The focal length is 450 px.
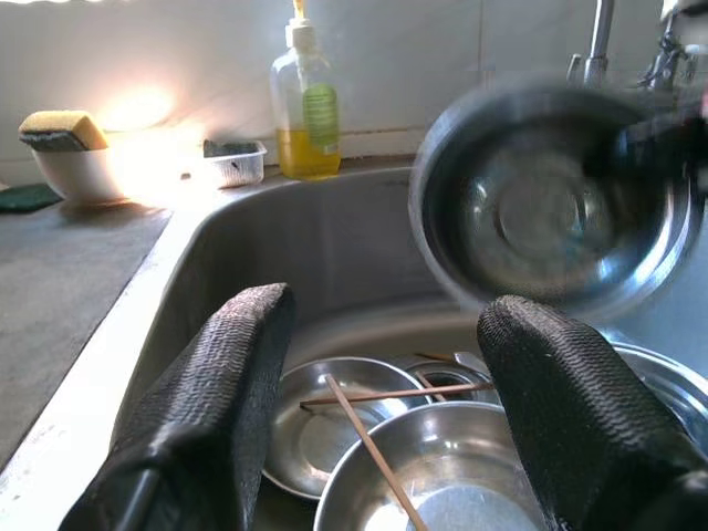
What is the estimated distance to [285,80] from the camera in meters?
0.47

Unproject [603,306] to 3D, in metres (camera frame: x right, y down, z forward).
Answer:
(0.138, 0.024, 0.251)

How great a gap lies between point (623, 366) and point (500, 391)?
31 mm

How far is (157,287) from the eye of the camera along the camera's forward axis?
10.78 inches

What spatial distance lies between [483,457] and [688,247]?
192 millimetres

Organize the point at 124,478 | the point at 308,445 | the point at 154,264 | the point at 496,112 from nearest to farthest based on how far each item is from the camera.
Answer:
the point at 124,478 < the point at 496,112 < the point at 154,264 < the point at 308,445

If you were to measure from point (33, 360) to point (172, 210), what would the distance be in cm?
23.8

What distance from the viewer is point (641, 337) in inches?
17.89

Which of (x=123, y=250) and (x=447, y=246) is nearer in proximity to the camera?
(x=447, y=246)

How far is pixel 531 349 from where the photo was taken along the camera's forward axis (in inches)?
3.17

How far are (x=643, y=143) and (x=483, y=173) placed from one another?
0.08 metres

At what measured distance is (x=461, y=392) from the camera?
39.9cm

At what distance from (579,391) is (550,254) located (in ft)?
0.74

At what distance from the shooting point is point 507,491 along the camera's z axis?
31.0cm

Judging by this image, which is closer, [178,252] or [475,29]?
[178,252]

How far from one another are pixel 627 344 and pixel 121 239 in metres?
0.49

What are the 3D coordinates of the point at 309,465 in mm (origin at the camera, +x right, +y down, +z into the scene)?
(-42, 177, 395)

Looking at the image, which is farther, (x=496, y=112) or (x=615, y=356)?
(x=496, y=112)

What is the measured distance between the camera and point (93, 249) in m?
0.34

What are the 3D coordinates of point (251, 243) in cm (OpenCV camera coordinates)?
(-10.5, -1.9, 45.1)

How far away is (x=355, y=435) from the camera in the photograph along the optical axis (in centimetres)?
42.4

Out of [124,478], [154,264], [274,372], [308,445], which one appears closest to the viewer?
[124,478]

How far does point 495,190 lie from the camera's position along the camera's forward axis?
27.3cm
